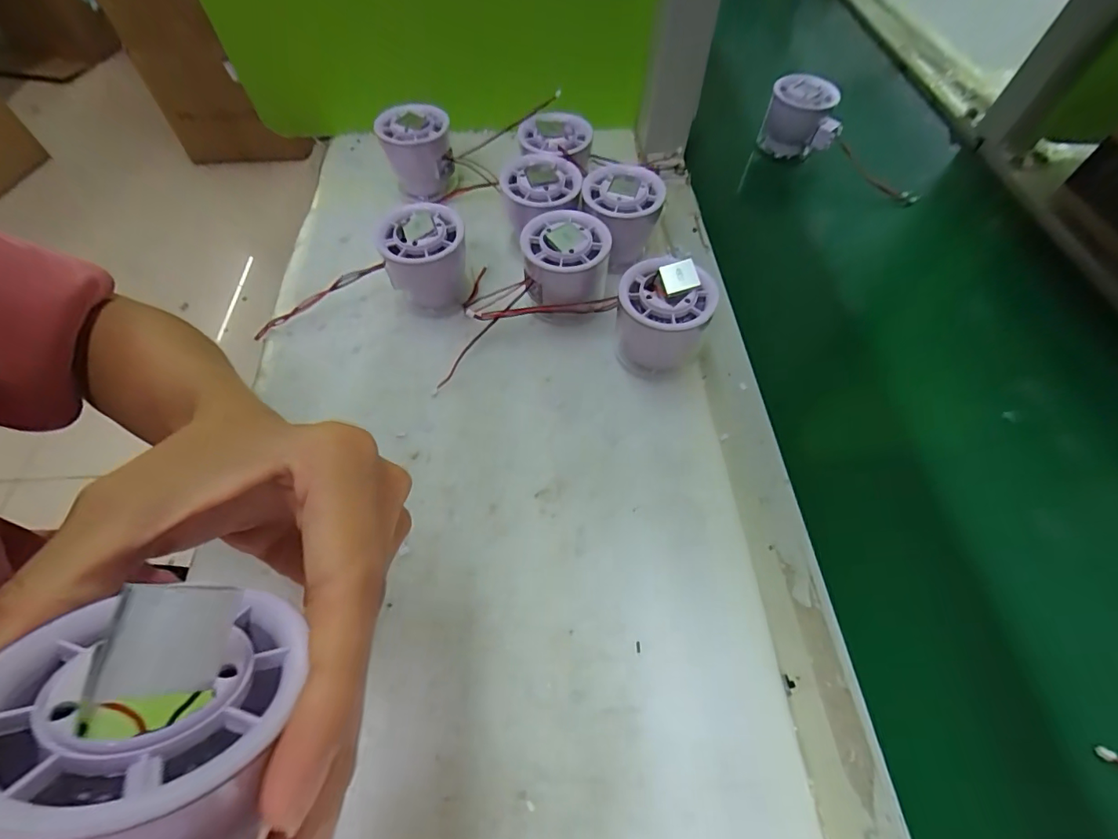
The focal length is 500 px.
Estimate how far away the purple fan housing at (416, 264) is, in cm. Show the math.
Edges: (425, 202), (425, 312)
Real span ~ 7.6 cm
Span in pixels = 312 - 202 = 110 px
Distance from the camera = focal length * real span / span in pixels = 500 * 7.6 / 110 = 34.5 cm
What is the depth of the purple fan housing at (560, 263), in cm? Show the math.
Edges: (565, 209), (565, 304)
Real span ~ 6.5 cm
Span in pixels = 304 - 209 = 95 px
Distance from the camera = focal length * real span / span in pixels = 500 * 6.5 / 95 = 34.2 cm
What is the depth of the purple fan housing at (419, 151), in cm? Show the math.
Edges: (413, 102), (414, 199)
Real span ~ 8.0 cm
Span in pixels = sqrt((414 - 413)**2 + (199 - 102)**2) = 97 px
Distance from the camera = focal length * real span / span in pixels = 500 * 8.0 / 97 = 41.2 cm
